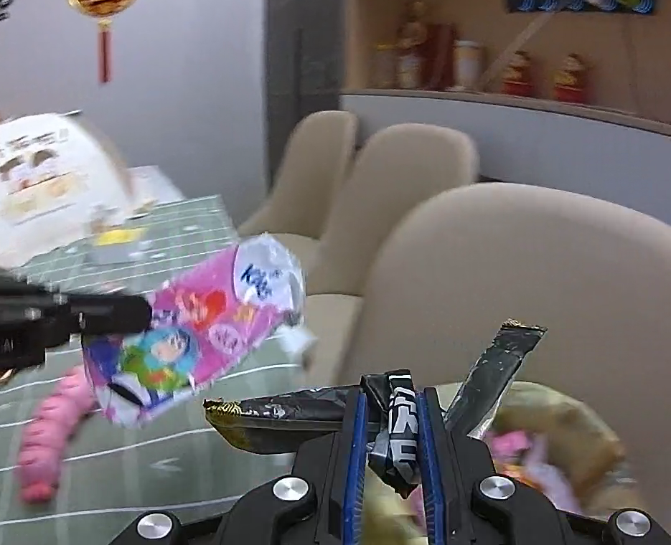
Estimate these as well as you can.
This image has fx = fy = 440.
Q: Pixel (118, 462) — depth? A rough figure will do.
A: In this image, the depth of pixel (118, 462) is roughly 25 cm.
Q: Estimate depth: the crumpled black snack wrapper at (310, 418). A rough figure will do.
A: By my estimate, the crumpled black snack wrapper at (310, 418) is 13 cm from the camera.
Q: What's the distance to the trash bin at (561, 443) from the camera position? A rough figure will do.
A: The trash bin at (561, 443) sits 36 cm from the camera.
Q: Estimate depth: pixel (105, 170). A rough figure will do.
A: Looking through the camera, pixel (105, 170) is about 74 cm away.
